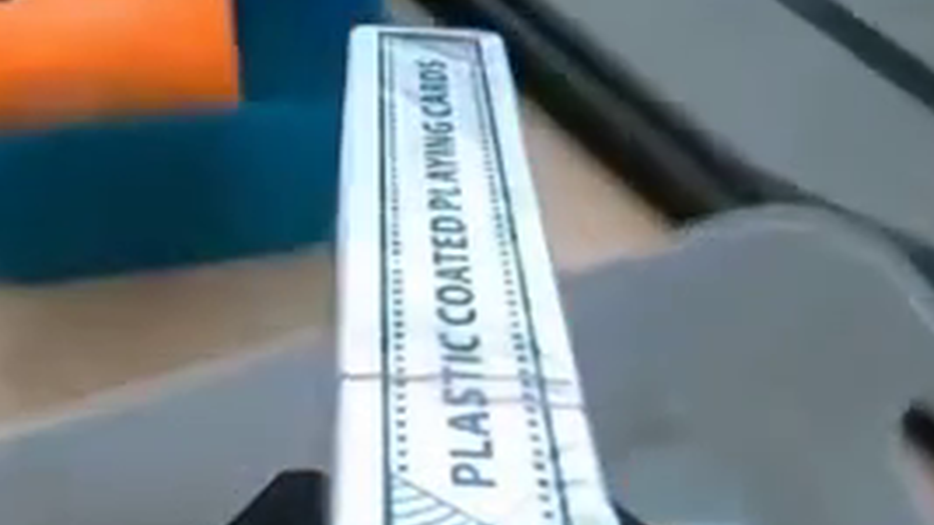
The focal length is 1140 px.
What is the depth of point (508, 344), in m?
0.091
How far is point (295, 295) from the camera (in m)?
0.313
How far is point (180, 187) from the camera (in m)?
0.283
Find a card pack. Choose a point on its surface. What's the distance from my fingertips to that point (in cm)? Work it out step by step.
Where the fingertips would meet: pixel (410, 514), depth ≈ 10.9 cm
Card pack: pixel (453, 365), depth ≈ 8.9 cm
Forward = object depth - fingertip depth = 8.9 - 10.9 = -2.0 cm
Right of the fingertips ≈ 0.1 cm
Down from the fingertips ≈ -1.5 cm
Straight-line distance = √(forward² + right² + down²) = √((-2.0)² + 0.1² + (-1.5)²) = 2.5 cm
